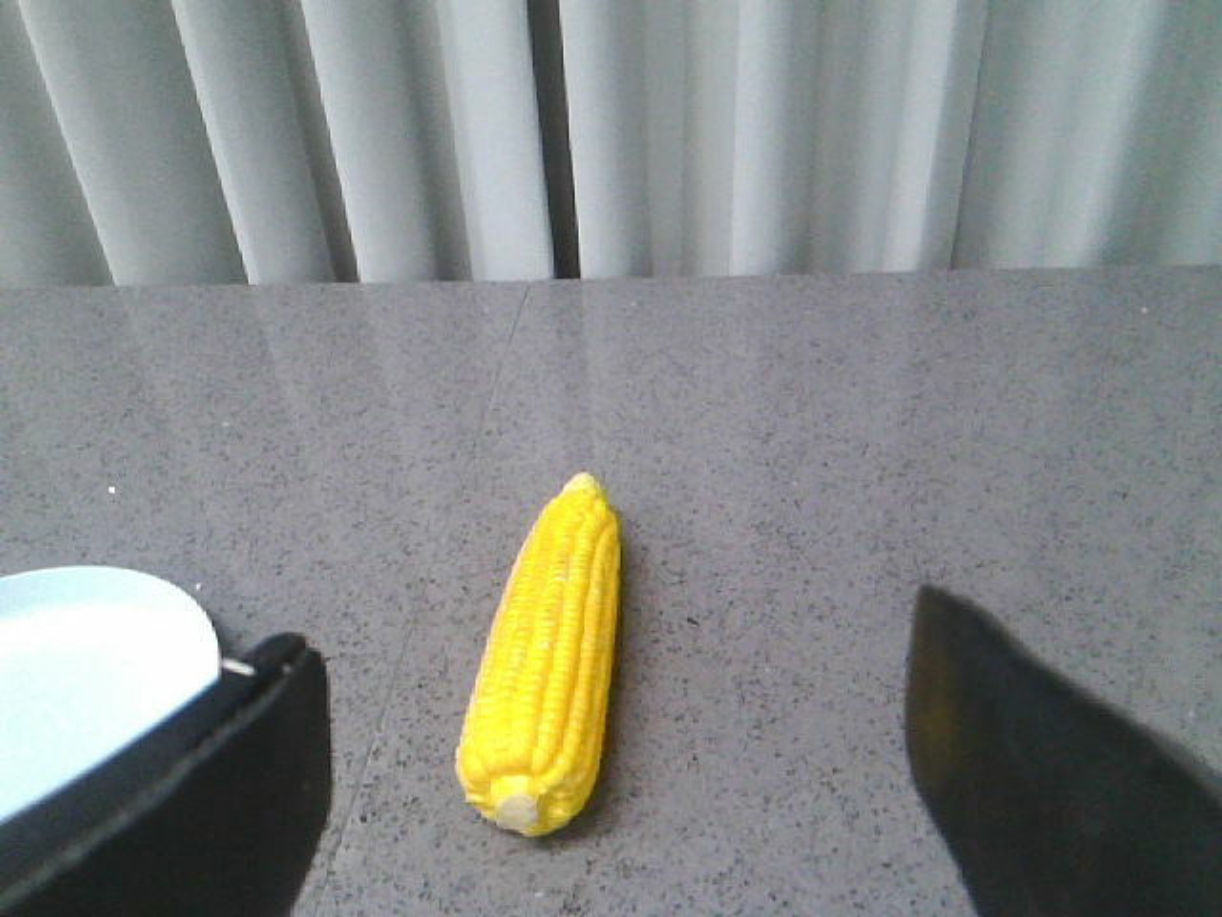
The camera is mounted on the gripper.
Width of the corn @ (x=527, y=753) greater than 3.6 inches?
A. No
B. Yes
A.
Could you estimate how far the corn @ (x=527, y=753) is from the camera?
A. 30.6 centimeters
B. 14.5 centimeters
A.
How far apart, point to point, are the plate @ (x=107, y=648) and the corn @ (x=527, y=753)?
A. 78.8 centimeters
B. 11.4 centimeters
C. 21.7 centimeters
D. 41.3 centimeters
C.
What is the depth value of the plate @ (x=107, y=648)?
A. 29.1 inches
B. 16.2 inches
B.
